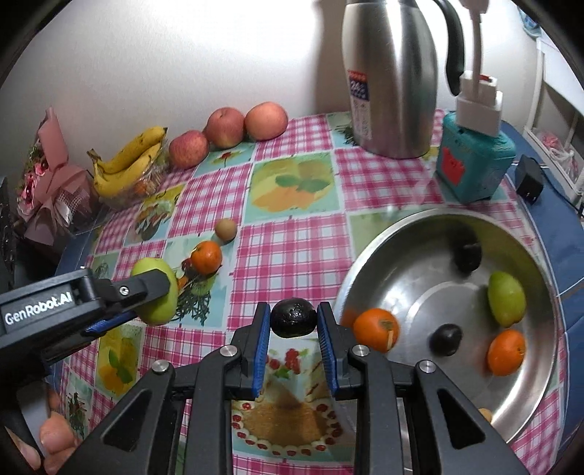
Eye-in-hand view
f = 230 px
### Could you estimate how far point <164, 107> is from the camera? (in cm)
33.4 centimeters

### Where in the image can you see a steel bowl? If something is missing from the image, reply missing.
<365, 263>

### At which pixel can you see a steel jug, and how far away, in cm? If something is missing from the image, reply missing.
<392, 72>, 17.0 centimeters

### Tell me how far into the scene point <204, 324> sits, measured from the camera. (in cm)
21.1 centimeters

### What's the range from the camera to the teal box? (in cm)
If something is missing from the image, reply missing.
15.4 centimeters

